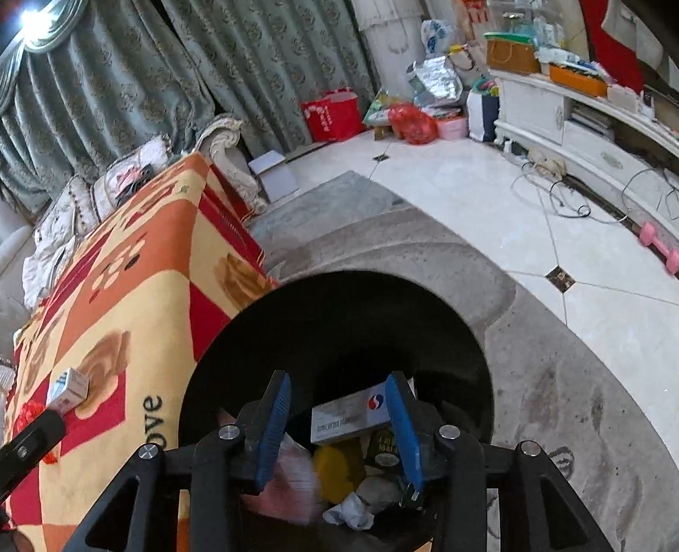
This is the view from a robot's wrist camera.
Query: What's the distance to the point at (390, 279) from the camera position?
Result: 0.198 metres
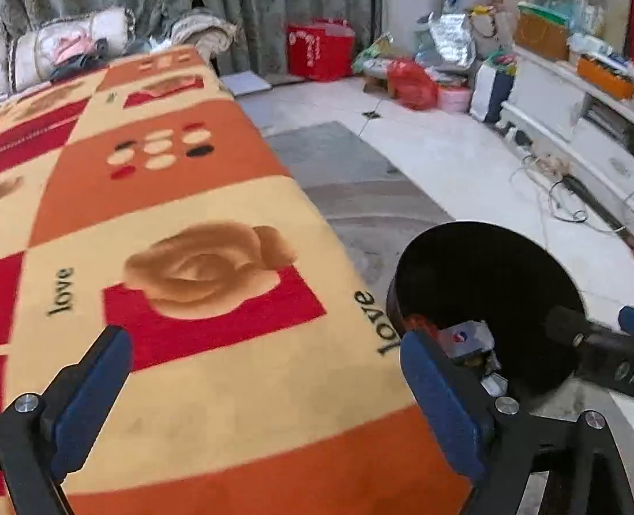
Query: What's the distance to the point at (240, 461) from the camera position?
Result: 0.182 metres
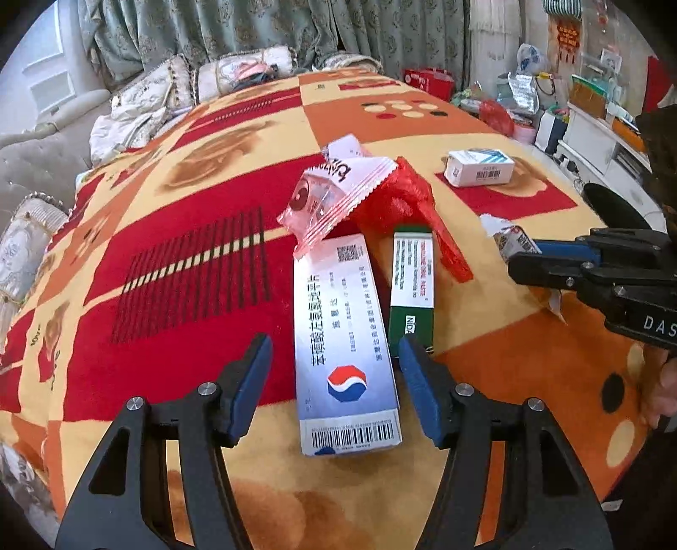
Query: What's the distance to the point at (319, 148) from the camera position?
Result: 0.302 metres
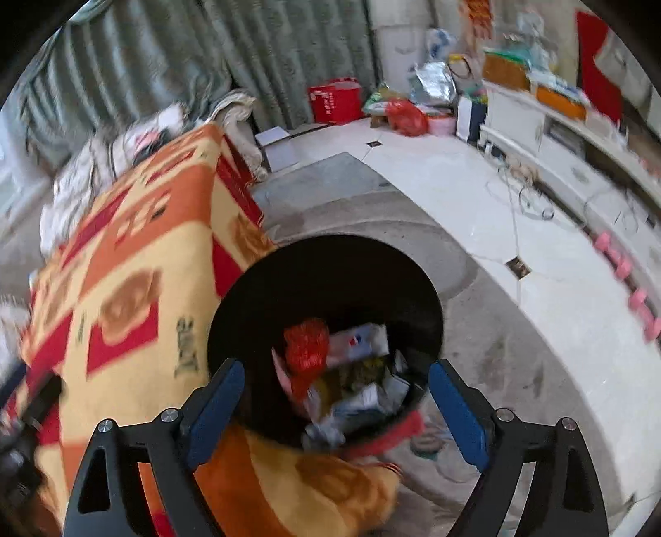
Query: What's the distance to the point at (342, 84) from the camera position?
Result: 1.501 metres
